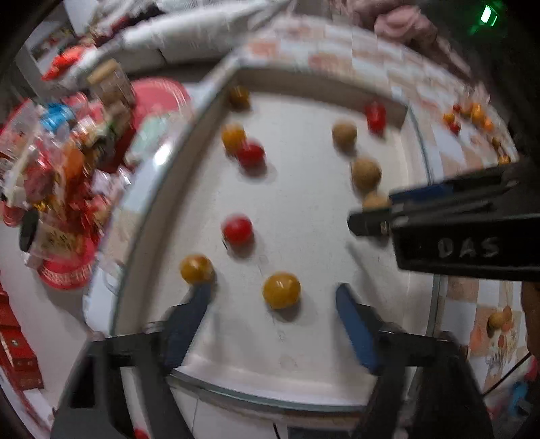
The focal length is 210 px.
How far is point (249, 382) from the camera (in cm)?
11.0
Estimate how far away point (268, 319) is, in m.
0.13
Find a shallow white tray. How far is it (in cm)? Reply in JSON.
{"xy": [337, 382], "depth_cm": 11.6}
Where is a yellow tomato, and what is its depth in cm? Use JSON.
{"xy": [281, 290], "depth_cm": 11.9}
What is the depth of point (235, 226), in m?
0.13
